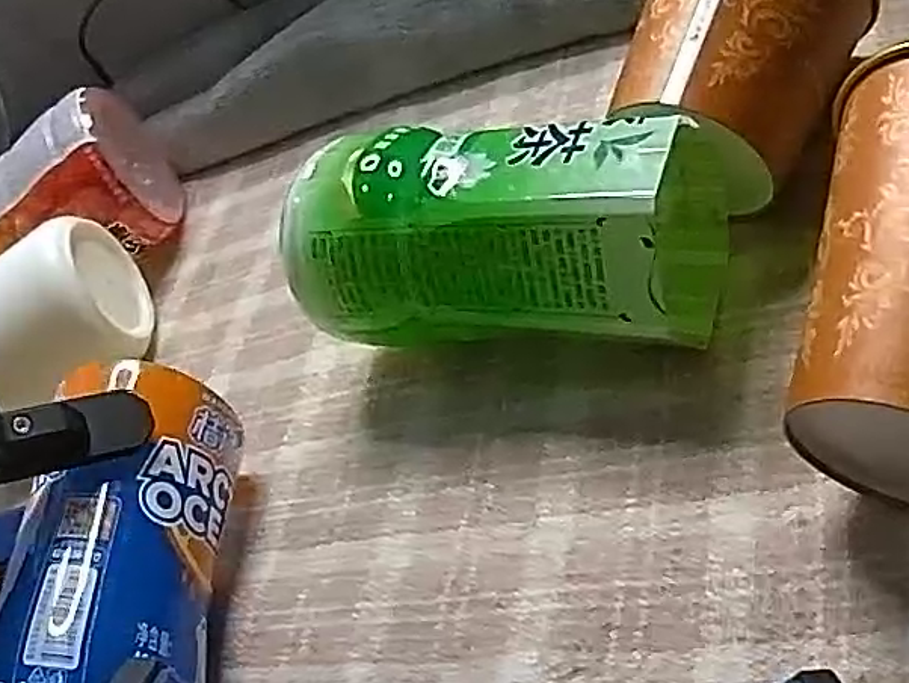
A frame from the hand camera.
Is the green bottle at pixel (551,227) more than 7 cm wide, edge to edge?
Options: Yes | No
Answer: No
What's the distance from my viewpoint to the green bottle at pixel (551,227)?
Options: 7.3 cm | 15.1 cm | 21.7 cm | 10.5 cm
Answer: 21.7 cm
